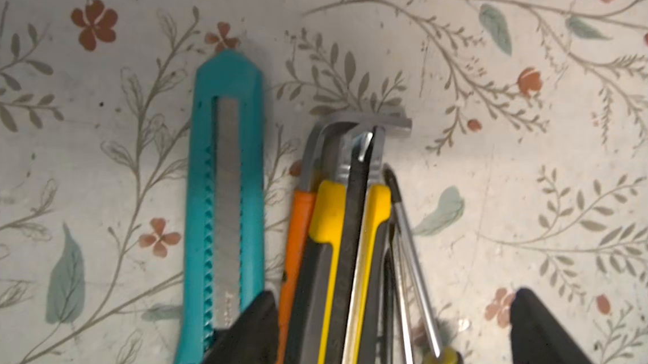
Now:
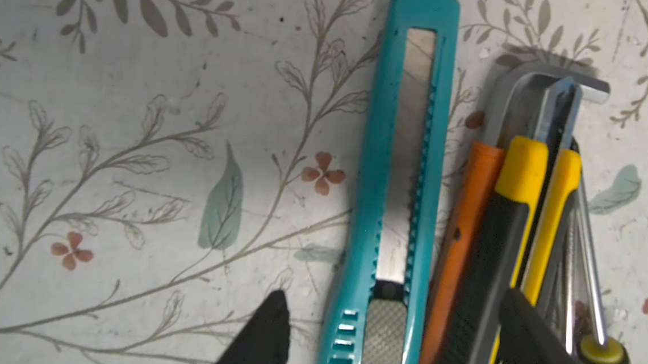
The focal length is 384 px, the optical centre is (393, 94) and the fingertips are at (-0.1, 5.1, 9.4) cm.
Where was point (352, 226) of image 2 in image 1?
[185, 284]
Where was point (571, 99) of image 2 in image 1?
[372, 140]
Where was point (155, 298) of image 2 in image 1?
out of view
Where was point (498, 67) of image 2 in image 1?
[313, 118]
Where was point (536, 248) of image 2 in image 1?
[357, 278]
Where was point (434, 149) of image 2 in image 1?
[248, 204]
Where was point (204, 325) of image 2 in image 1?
out of view
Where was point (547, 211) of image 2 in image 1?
[363, 243]
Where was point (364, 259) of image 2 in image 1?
[196, 314]
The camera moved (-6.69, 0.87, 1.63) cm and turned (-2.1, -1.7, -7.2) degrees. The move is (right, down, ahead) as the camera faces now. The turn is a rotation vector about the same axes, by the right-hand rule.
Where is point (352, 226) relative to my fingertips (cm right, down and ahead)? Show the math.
Same point in image 1: (185, 284)
Lens distortion: small
Corrected for the turn = (185, 284) rotated by (2.1, 1.7, 7.2) degrees = (182, 238)
Shift in x = 182 - 352 = -170 px
Pixels from centre = 182 - 393 = -211 px
Depth = (focal length * move right - pixels from centre * move ahead) / shift = (384 * (-6.69) - (-211) * 1.63) / (-170) = (-2568.96 - (-343.93)) / (-170) = -2225.03 / (-170) = 13.1 cm
Right of the camera: about -1.4 cm
Down from the camera: about 4.2 cm
Offset = (right, down, depth) - fingertips = (-1.4, 4.2, 13.1) - (-0.1, 5.1, 9.4) = (-1.3, -0.9, 3.7) cm
If I closed now, would that point be between the fingertips? no
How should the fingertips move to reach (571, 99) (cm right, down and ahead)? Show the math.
Same point in image 1: (372, 140)
Lens distortion: small
Corrected for the turn = (372, 140) rotated by (2.1, 1.7, 7.2) degrees = (379, 123)
Shift in x = 379 - 571 = -192 px
Pixels from centre = 379 - 393 = -14 px
Depth = (focal length * move right - pixels from centre * move ahead) / shift = (384 * (-6.69) - (-14) * 1.63) / (-192) = (-2568.96 - (-22.82)) / (-192) = -2546.14 / (-192) = 13.3 cm
Right of the camera = (x - centre x) * depth / focal length = (571 - 393) * 13.3 / 384 = 6.2 cm
Down from the camera = (y - centre y) * depth / focal length = (99 - 94) * 13.3 / 384 = 0.2 cm
Offset = (right, down, depth) - fingertips = (6.2, 0.2, 13.3) - (-0.1, 5.1, 9.4) = (6.3, -4.9, 3.9) cm
If I closed now, would that point be between the fingertips? no
